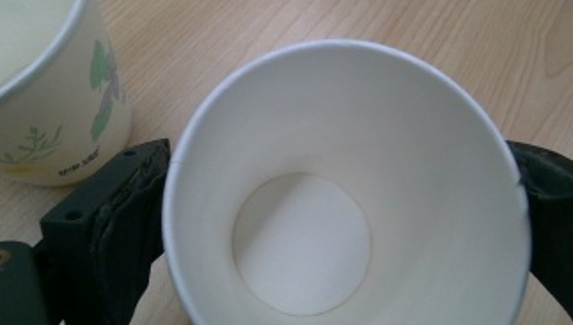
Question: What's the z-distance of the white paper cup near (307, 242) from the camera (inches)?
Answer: 5.6in

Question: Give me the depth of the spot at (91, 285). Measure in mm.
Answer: 67mm

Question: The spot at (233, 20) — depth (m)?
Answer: 0.176m

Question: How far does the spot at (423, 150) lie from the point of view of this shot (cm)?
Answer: 9.6cm

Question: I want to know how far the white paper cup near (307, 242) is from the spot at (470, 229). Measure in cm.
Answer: 6.6cm

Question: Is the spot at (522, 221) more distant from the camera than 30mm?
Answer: yes

